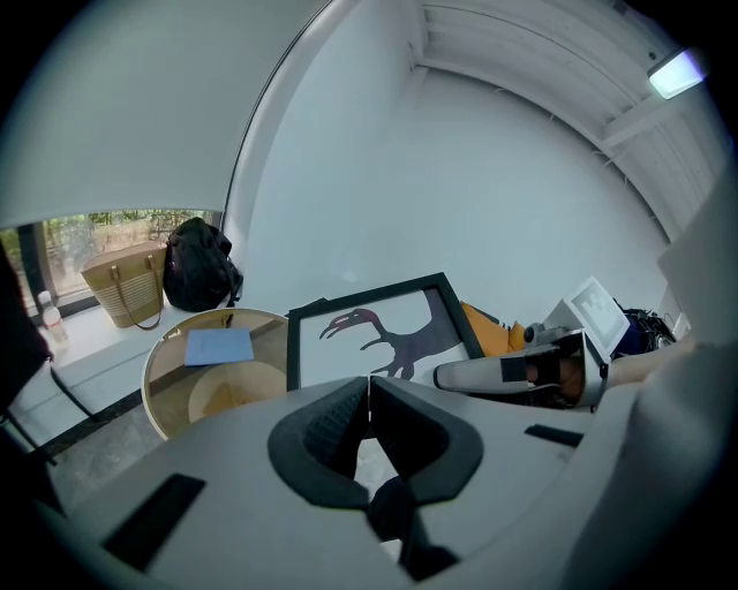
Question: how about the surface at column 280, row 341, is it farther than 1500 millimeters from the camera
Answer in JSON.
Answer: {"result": false}

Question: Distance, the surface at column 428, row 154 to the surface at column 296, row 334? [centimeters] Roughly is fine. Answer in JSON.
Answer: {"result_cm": 189}

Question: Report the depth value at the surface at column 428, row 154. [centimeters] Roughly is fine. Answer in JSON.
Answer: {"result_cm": 135}

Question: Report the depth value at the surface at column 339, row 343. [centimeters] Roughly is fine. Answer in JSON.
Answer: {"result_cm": 19}

